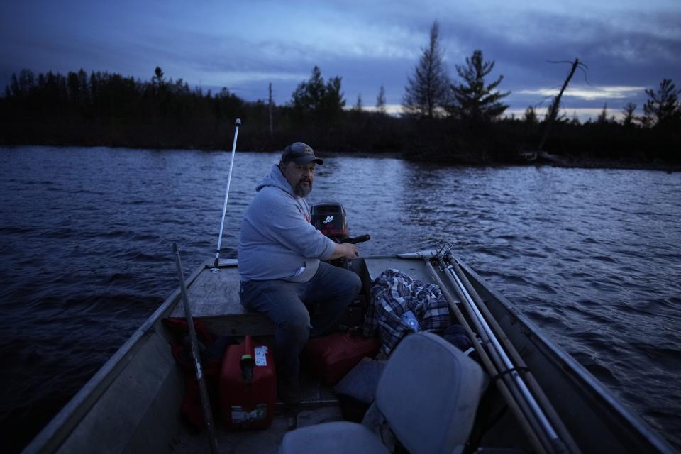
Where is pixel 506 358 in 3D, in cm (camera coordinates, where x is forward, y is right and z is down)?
(245, 97, 77)

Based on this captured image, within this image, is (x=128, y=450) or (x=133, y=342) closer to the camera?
(x=128, y=450)

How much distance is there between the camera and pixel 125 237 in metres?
9.78

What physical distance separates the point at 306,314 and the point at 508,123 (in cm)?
3964

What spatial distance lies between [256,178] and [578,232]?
15.3 m

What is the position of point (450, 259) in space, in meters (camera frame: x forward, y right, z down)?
(4.51, 1.18, 0.35)

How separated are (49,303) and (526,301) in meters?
7.30

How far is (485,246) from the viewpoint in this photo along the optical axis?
9.89 meters

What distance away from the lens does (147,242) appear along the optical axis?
9.54 m

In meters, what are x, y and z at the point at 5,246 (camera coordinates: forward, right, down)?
(8.68, -6.92, 0.40)

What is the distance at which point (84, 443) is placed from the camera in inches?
74.0

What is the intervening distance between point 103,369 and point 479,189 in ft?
61.0

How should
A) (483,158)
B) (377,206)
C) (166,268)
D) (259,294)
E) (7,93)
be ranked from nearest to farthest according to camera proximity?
(259,294) → (166,268) → (377,206) → (483,158) → (7,93)

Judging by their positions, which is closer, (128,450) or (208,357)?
(128,450)

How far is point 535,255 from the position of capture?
9305mm

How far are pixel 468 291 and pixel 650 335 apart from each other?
12.9 feet

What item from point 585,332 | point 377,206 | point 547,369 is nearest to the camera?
point 547,369

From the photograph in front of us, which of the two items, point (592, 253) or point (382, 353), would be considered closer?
point (382, 353)

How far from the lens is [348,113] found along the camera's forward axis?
184 ft

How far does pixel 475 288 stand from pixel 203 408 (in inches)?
106

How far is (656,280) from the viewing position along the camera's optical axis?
7.78 m

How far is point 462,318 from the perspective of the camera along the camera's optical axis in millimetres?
2965

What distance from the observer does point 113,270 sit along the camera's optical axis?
7598 millimetres
